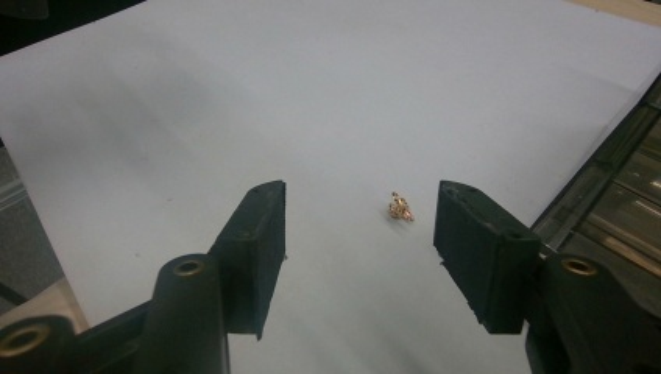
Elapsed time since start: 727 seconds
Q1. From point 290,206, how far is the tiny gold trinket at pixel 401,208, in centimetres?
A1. 7.3 cm

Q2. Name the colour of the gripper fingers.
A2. Black

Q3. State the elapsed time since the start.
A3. 727 seconds

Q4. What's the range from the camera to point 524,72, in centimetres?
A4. 30.2 cm

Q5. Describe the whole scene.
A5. A dark two-fingered gripper reaches over a large white sheet or board. A tiny shiny gold-coloured object lies on the white surface between the fingers. Along the right side there is a clear container with dark edges.

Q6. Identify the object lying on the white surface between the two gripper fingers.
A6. A tiny shiny gold trinket

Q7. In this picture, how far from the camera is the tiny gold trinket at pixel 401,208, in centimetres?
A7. 21.6 cm

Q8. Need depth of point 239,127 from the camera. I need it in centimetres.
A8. 28.0 cm

